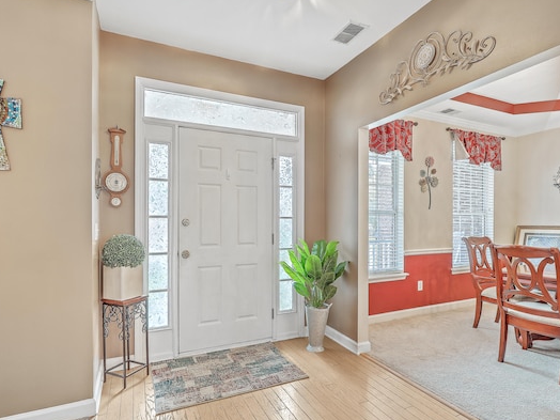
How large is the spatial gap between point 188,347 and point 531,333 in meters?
3.39

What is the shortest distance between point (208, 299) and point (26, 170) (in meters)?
1.78

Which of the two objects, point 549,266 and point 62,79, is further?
point 549,266

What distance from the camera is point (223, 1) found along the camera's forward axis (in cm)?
238

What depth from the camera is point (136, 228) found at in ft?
9.10

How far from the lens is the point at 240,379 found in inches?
101

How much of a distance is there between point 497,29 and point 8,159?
3015 mm

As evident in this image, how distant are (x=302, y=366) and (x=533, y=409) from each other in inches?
64.0

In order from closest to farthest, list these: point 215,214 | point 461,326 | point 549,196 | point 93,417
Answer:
point 93,417, point 215,214, point 461,326, point 549,196

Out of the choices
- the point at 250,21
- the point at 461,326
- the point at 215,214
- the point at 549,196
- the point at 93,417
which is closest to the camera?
the point at 93,417

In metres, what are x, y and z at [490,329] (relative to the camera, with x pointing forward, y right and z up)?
(3.73, 2.39, -1.36)

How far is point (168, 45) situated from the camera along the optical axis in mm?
2955

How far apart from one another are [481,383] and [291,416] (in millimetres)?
1542

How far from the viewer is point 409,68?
256 centimetres

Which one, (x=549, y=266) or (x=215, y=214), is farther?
(x=549, y=266)

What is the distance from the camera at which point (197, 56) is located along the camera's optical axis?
3068 mm

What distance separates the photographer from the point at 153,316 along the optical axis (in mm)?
2877

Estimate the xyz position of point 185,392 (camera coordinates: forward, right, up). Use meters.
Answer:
(2.38, -0.70, -1.35)

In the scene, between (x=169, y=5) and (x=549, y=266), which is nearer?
(x=169, y=5)

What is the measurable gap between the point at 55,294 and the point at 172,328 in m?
1.12

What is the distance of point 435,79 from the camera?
2.35 m

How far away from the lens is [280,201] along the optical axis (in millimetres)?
3441

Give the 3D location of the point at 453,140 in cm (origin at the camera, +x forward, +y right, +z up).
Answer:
(464, 243, 97)
